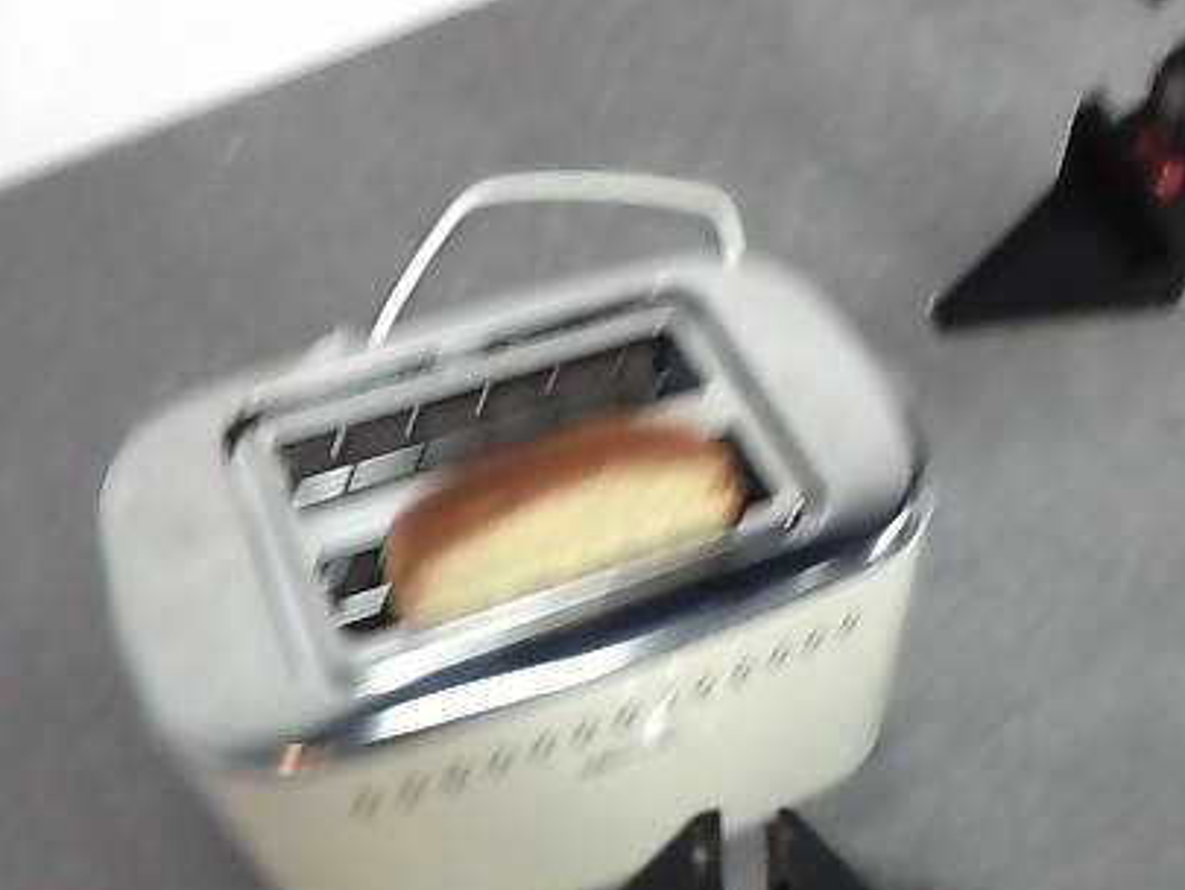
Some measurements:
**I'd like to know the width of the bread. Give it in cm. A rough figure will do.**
4 cm.

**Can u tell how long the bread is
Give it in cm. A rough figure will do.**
10 cm.

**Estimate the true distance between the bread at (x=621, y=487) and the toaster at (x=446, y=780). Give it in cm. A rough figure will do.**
10 cm.

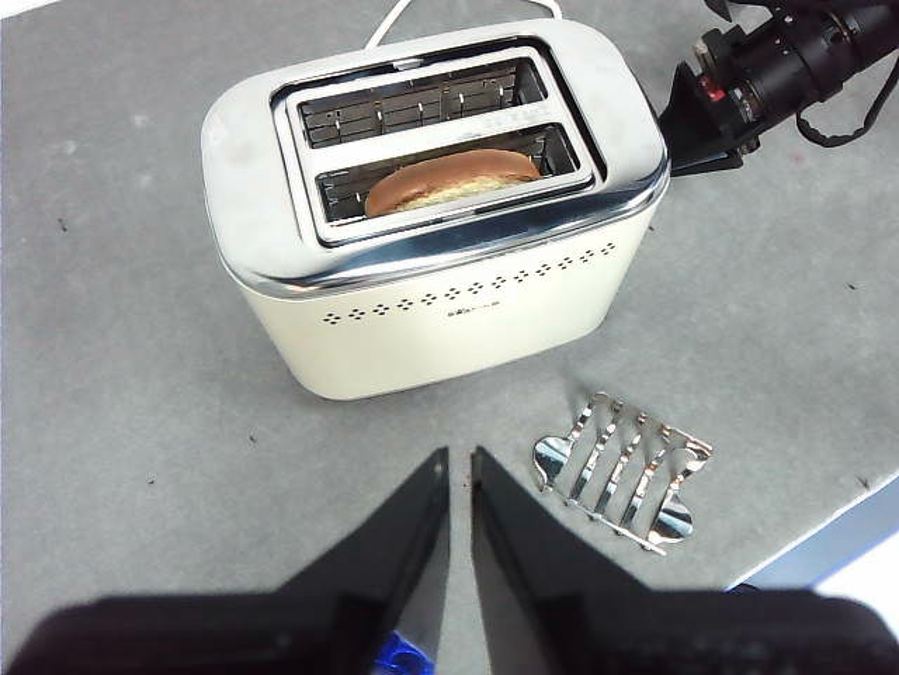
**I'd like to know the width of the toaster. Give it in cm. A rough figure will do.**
24 cm.

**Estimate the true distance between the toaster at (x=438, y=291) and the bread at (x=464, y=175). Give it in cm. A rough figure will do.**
6 cm.

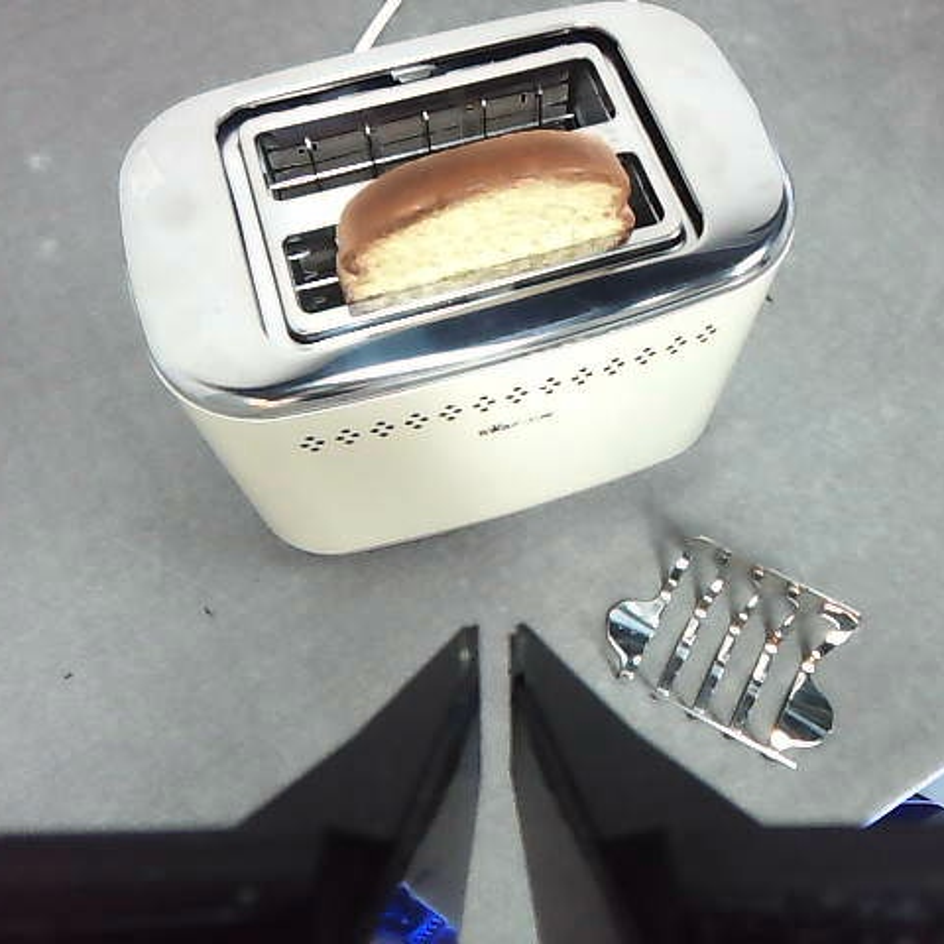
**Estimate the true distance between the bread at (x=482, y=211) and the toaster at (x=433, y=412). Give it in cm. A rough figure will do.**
7 cm.

